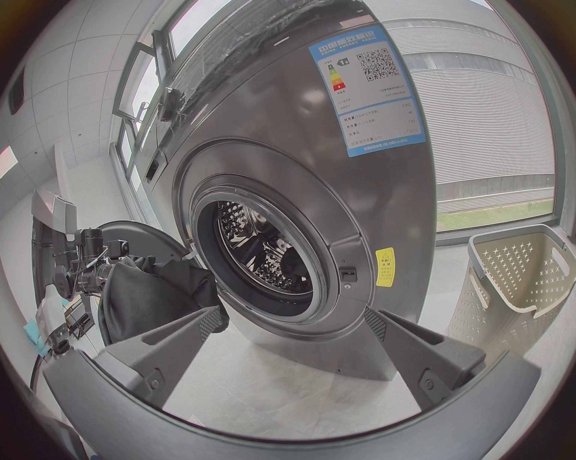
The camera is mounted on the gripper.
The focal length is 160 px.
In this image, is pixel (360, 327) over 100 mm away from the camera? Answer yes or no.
yes
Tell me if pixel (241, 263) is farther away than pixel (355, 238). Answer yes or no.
yes
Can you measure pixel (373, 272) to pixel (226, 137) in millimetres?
236 mm
